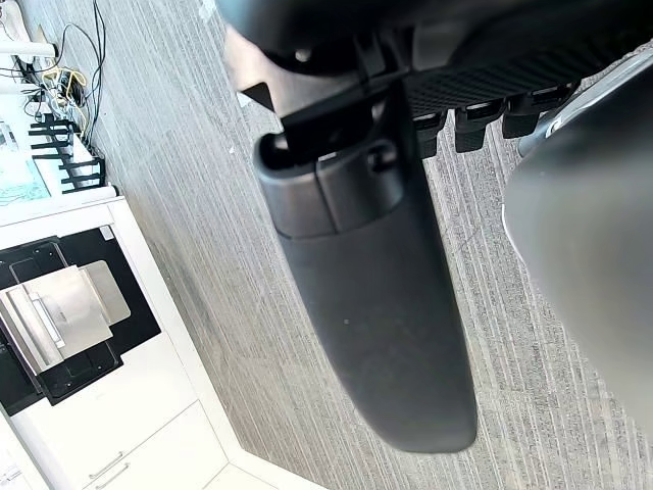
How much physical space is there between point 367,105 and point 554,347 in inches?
31.68

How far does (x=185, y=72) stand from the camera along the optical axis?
3.238ft

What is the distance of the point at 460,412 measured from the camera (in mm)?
72

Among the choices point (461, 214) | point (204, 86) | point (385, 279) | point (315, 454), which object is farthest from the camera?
point (315, 454)

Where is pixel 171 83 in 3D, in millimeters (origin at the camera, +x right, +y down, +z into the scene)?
(-543, -557, 1039)

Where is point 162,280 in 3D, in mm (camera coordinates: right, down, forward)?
(-918, 170, 1663)

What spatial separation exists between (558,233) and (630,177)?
0.02 metres

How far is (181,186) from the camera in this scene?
1.21m

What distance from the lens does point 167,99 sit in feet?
3.55

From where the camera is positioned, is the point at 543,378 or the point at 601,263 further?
the point at 543,378

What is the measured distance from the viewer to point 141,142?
1.26m

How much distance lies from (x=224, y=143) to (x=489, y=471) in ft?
4.12

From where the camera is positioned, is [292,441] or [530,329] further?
[292,441]

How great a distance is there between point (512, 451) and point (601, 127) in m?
1.01

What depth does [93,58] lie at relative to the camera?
1.26 metres

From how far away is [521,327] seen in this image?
0.68 m

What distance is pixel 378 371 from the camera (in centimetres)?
6.6

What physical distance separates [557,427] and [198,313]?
1.40 m

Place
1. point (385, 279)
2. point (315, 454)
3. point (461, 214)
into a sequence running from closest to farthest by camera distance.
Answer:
point (385, 279), point (461, 214), point (315, 454)

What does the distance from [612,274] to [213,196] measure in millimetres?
1178

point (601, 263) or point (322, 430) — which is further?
point (322, 430)

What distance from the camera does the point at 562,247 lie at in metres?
0.08

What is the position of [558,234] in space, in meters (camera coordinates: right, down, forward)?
(0.058, -0.004, 0.080)
